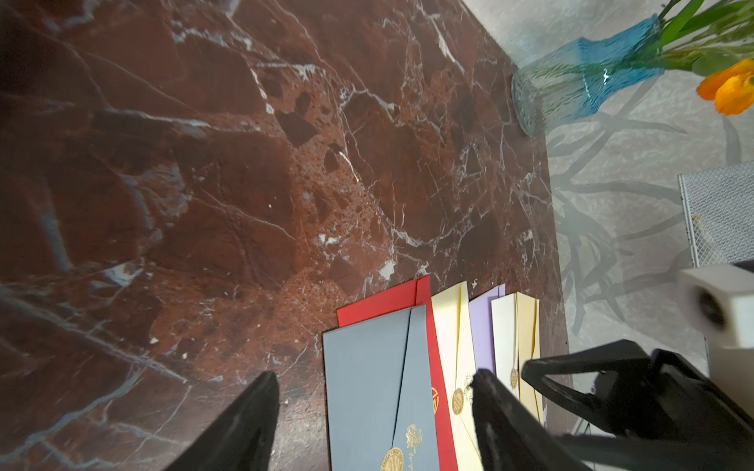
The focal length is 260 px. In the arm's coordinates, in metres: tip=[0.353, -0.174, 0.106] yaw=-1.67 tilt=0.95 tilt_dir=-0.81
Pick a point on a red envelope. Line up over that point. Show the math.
Red envelope: at (409, 295)
Going straight down, the gripper lands at: (271, 344)
Error right in the picture ≈ 0.129 m
Error up in the picture ≈ 0.026 m
Picture right, in the arm's axes = (cos(yaw), sin(yaw)) = (cos(-1.67), sin(-1.67)) = (-0.099, -0.995)
Picture up, in the arm's axes = (-sin(yaw), cos(yaw)) = (0.995, -0.099)
Move = error right * picture right + error up * picture up = 0.129 * (-0.099, -0.995) + 0.026 * (0.995, -0.099) = (0.013, -0.131) m
Goal = tip + move = (0.353, -0.174) + (0.013, -0.131) = (0.366, -0.305) m
Distance to move = sqrt(0.013^2 + (-0.131)^2) = 0.132 m
Lined up before the move (within 0.02 m)? 0.132 >= 0.02, so no
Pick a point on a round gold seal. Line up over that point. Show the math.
Round gold seal: at (459, 391)
Going straight down, the gripper lands at: (271, 344)
Error right in the picture ≈ 0.214 m
Error up in the picture ≈ -0.073 m
Picture right, in the arm's axes = (cos(yaw), sin(yaw)) = (cos(-1.67), sin(-1.67)) = (-0.099, -0.995)
Picture up, in the arm's axes = (-sin(yaw), cos(yaw)) = (0.995, -0.099)
Move = error right * picture right + error up * picture up = 0.214 * (-0.099, -0.995) + (-0.073) * (0.995, -0.099) = (-0.094, -0.206) m
Goal = tip + move = (0.353, -0.174) + (-0.094, -0.206) = (0.259, -0.380) m
Distance to move = sqrt((-0.094)^2 + (-0.206)^2) = 0.226 m
Lined up before the move (within 0.02 m)? 0.226 >= 0.02, so no
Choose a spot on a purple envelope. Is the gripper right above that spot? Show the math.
Purple envelope: at (480, 305)
Going straight down, the gripper lands at: (271, 344)
Error right in the picture ≈ 0.269 m
Error up in the picture ≈ 0.013 m
Picture right, in the arm's axes = (cos(yaw), sin(yaw)) = (cos(-1.67), sin(-1.67)) = (-0.099, -0.995)
Picture up, in the arm's axes = (-sin(yaw), cos(yaw)) = (0.995, -0.099)
Move = error right * picture right + error up * picture up = 0.269 * (-0.099, -0.995) + 0.013 * (0.995, -0.099) = (-0.014, -0.269) m
Goal = tip + move = (0.353, -0.174) + (-0.014, -0.269) = (0.339, -0.443) m
Distance to move = sqrt((-0.014)^2 + (-0.269)^2) = 0.269 m
Lined up (within 0.02 m)? 0.269 >= 0.02, so no
